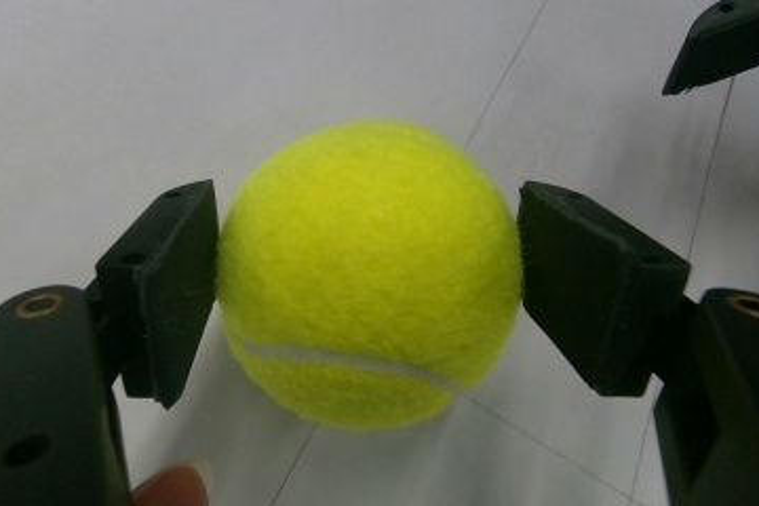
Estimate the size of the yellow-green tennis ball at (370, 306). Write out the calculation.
True size ≈ 5.4 cm
Edges: (370, 121), (370, 426)
Size in pixels = 426 - 121 = 305 px
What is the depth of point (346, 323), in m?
0.069
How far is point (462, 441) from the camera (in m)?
0.131
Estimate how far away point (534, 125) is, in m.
0.182
